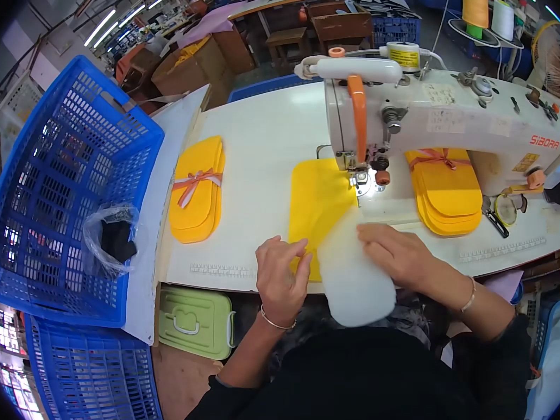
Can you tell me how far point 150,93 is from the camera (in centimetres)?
150.5

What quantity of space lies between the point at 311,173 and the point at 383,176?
0.598 feet

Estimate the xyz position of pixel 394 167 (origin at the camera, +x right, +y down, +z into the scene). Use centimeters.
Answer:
(21.8, -8.2, 36.6)

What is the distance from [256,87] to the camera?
1166 millimetres

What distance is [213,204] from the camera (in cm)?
44.3

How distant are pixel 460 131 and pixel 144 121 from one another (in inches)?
32.26

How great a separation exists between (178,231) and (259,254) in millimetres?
257

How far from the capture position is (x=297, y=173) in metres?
0.41

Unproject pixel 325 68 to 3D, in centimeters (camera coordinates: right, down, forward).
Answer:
(4.4, -13.8, 17.5)

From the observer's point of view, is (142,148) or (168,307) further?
(142,148)

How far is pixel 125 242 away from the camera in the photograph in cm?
50.8

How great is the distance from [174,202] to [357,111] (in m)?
0.43

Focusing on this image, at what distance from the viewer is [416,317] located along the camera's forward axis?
1.251 feet

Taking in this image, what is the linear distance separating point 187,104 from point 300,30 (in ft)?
4.63

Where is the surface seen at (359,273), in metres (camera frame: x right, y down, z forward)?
(0.100, 0.080, 0.250)

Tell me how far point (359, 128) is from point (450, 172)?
0.810 feet

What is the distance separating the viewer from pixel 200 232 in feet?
1.42

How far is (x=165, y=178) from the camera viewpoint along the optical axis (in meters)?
0.56

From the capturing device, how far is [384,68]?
0.14 metres
